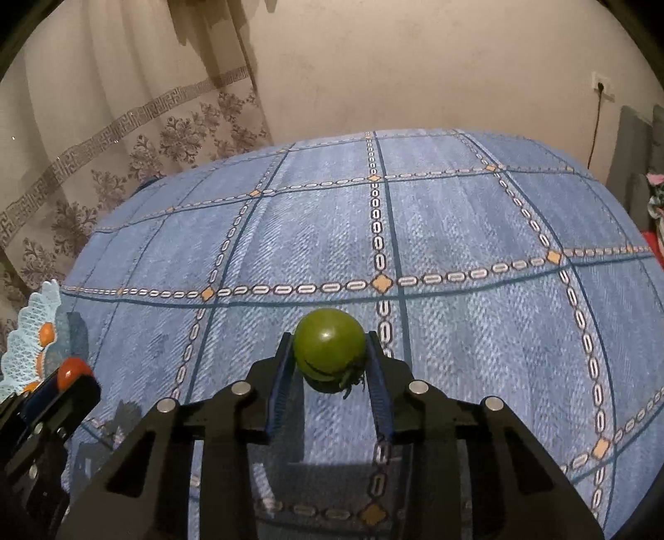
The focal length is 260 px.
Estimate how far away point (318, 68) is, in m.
0.697
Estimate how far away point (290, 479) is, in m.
0.090
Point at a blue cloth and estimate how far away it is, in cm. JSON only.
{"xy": [496, 268], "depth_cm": 13.7}
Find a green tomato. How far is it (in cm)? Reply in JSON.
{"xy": [328, 340], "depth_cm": 10.4}
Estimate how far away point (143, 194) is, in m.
0.374
